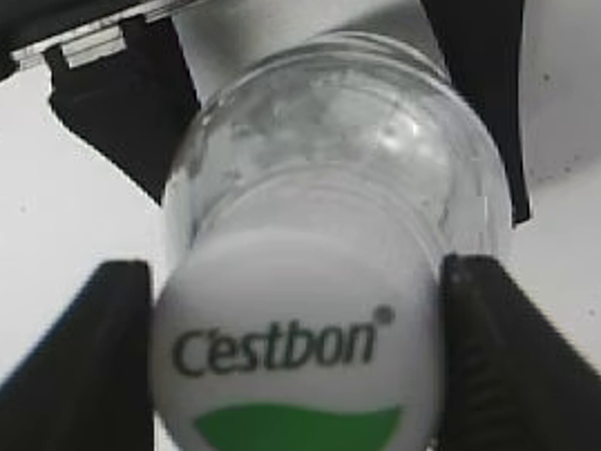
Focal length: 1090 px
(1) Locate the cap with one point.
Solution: (293, 380)
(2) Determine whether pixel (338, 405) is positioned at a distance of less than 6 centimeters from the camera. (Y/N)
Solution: N
